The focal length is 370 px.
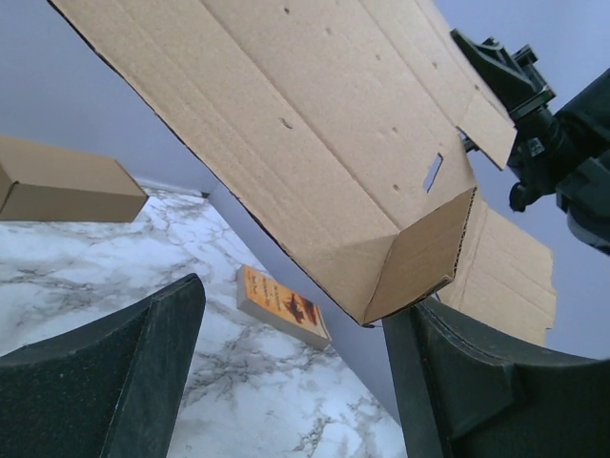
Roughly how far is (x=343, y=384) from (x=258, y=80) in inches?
22.47

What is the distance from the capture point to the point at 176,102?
0.349 ft

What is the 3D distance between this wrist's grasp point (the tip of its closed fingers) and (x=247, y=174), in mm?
52

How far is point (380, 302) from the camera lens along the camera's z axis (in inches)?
4.81

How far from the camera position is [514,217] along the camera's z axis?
0.597m

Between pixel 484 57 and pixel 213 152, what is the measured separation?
0.844 feet

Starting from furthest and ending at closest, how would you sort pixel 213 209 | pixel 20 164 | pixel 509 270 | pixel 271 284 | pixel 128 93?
pixel 213 209, pixel 271 284, pixel 128 93, pixel 20 164, pixel 509 270

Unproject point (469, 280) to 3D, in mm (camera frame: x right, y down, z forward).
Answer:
(78, 22, 181)

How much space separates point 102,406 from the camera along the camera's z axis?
0.246 ft

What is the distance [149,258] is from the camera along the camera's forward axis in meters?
0.524

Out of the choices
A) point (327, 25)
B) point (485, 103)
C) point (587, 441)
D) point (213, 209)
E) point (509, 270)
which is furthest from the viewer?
point (213, 209)

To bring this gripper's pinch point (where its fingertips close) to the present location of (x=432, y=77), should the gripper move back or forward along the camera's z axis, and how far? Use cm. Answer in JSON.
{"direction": "forward", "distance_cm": 5.5}

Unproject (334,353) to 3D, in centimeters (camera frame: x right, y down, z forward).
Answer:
(4.5, 21.2, 66.5)

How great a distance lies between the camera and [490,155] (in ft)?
0.682

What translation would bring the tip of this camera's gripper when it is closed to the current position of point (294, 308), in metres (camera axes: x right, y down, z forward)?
(-0.018, 0.111, 0.502)

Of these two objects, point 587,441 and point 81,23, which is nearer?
point 587,441

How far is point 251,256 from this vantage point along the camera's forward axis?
75.3 cm

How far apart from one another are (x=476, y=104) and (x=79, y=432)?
24.4cm

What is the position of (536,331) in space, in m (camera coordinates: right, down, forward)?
(0.113, 0.048, 0.184)

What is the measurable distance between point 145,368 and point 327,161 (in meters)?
0.089

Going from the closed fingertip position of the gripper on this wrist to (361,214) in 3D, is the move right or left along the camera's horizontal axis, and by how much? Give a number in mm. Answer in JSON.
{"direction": "right", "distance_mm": 27}

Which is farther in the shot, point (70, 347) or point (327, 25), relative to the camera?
point (327, 25)

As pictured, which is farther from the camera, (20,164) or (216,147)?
(20,164)

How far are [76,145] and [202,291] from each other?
55.1cm

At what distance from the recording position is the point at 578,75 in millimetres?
568

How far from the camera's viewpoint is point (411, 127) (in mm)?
177

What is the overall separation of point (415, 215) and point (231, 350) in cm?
39.5
